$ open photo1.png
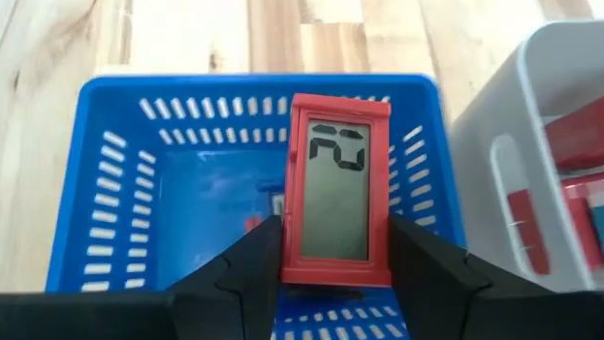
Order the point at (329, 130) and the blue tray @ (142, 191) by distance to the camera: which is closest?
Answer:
point at (329, 130)
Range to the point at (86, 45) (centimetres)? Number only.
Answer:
21
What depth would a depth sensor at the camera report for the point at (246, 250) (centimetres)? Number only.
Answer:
8
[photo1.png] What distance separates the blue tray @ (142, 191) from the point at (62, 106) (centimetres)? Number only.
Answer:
9
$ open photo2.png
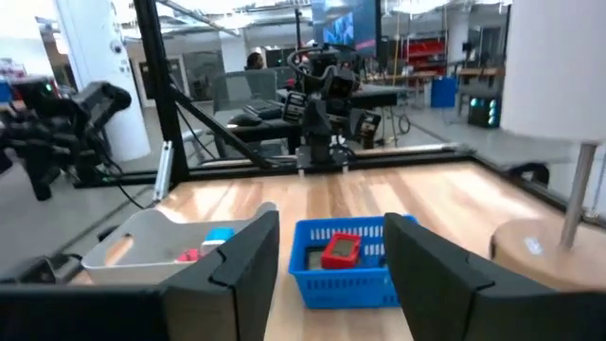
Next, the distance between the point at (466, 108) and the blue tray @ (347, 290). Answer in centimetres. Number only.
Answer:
481
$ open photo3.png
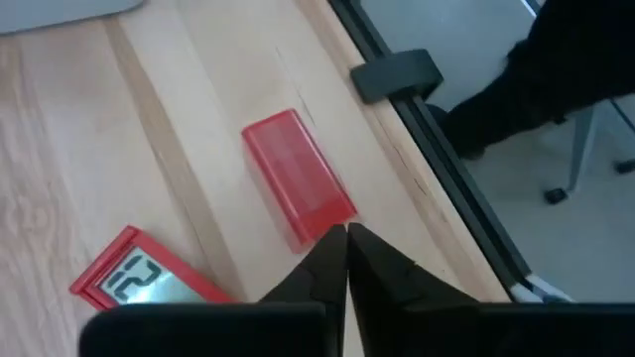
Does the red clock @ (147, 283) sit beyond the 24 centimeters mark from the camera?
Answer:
no
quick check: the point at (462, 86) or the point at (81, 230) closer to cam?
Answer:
point at (81, 230)
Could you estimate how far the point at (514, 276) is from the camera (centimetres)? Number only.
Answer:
19
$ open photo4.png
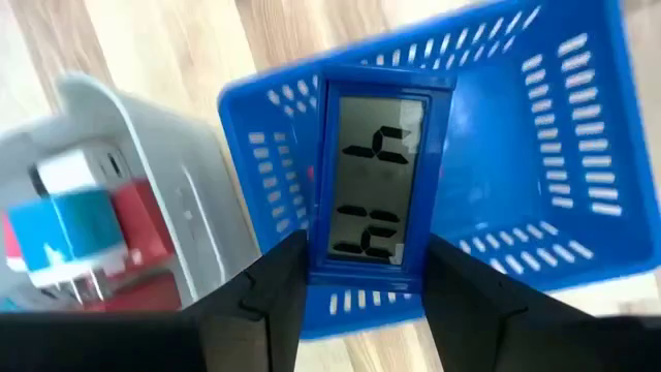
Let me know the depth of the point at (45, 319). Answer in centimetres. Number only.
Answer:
3
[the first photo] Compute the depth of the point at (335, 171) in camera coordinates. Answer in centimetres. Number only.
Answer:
11
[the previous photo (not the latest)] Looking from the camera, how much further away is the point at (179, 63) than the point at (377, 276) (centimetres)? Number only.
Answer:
12
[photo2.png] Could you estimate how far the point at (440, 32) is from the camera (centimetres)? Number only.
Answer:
415
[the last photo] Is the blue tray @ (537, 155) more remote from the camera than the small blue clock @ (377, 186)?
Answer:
yes
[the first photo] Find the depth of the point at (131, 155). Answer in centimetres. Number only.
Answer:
15
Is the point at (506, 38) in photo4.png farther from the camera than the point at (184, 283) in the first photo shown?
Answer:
yes
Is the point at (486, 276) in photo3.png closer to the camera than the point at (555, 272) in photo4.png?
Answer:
no
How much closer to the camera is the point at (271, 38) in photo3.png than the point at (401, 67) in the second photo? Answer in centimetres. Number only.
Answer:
406
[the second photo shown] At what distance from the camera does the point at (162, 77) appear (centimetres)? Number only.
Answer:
70
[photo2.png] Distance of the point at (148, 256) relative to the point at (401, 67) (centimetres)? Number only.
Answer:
446
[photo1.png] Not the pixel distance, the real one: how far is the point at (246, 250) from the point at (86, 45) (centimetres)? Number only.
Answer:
21
